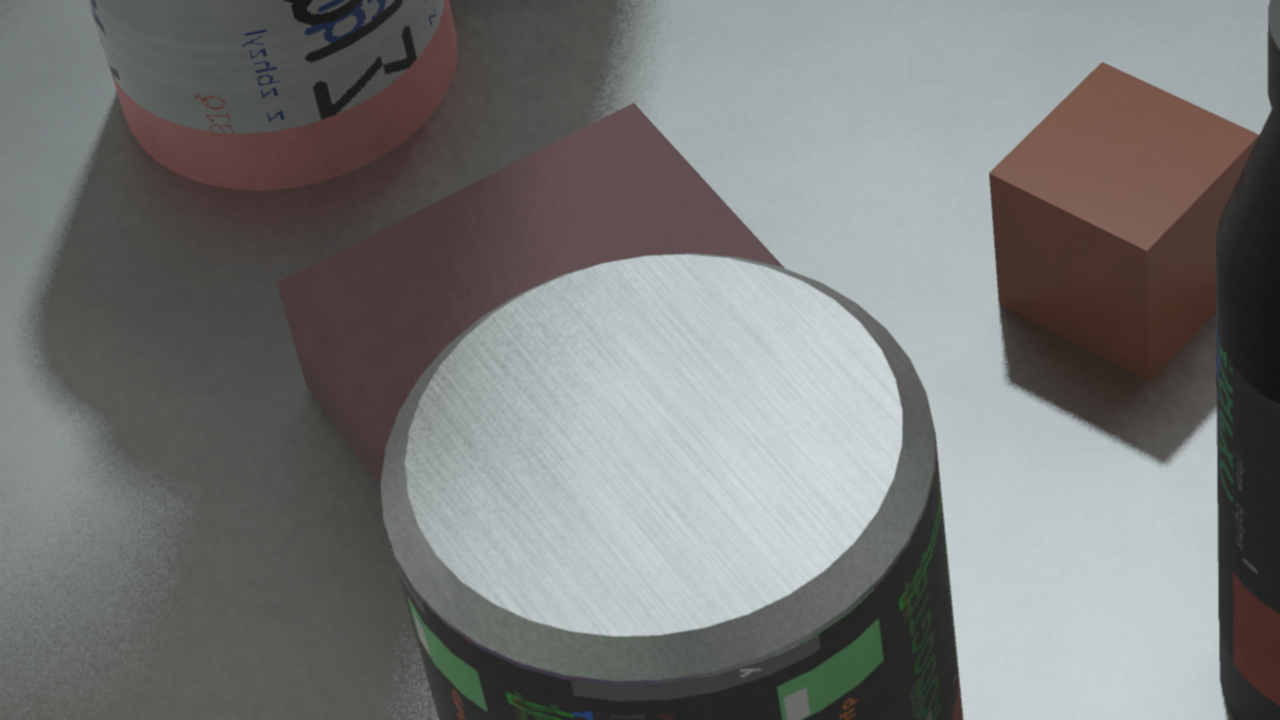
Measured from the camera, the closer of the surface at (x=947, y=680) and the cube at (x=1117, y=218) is the surface at (x=947, y=680).
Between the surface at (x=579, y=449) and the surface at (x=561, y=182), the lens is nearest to the surface at (x=579, y=449).
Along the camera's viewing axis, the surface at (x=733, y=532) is 46 centimeters out.
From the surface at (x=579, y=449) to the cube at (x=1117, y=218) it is 15 centimeters.
